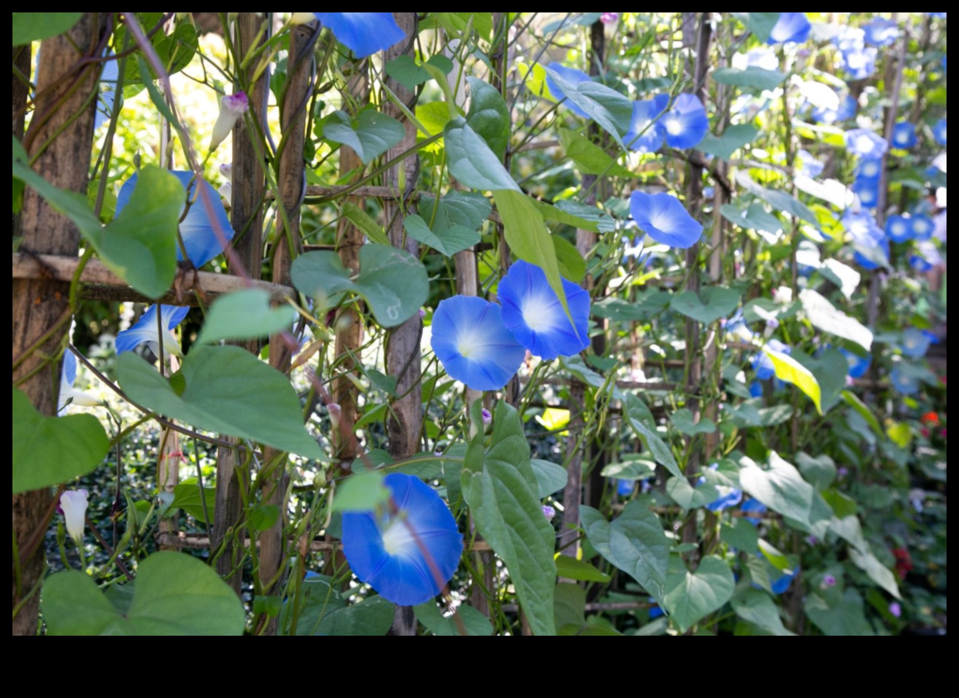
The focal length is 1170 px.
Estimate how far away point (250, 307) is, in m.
0.443
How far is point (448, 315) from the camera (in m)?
0.789
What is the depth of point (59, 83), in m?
0.610
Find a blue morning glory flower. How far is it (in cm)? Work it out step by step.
Location: (404, 543)
Edge pixels: (398, 605), (411, 475)
Span in pixels = √((411 - 398)² + (605 - 475)²) = 131 px
Actual span ≈ 8.0 cm
Depth = focal length · actual span / span in pixels = 1170 · 8.0 / 131 = 71.5 cm
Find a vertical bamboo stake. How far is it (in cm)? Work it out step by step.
Location: (412, 329)
Edge pixels: (403, 12), (408, 632)
Span in pixels = √((408 - 403)² + (632 - 12)²) = 620 px
Actual span ≈ 47.4 cm
Depth = focal length · actual span / span in pixels = 1170 · 47.4 / 620 = 89.4 cm
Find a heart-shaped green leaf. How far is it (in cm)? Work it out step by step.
Location: (225, 397)
Edge pixels: (117, 364), (319, 445)
Span in pixels = √((319 - 117)² + (445 - 364)²) = 218 px
Actual span ≈ 10.7 cm
Depth = focal length · actual span / span in pixels = 1170 · 10.7 / 218 = 57.4 cm
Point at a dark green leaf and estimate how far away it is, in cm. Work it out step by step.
Location: (514, 516)
Edge pixels: (497, 406), (545, 635)
Span in pixels = √((545 - 497)² + (635 - 406)²) = 234 px
Actual span ≈ 13.2 cm
Depth = focal length · actual span / span in pixels = 1170 · 13.2 / 234 = 66.0 cm
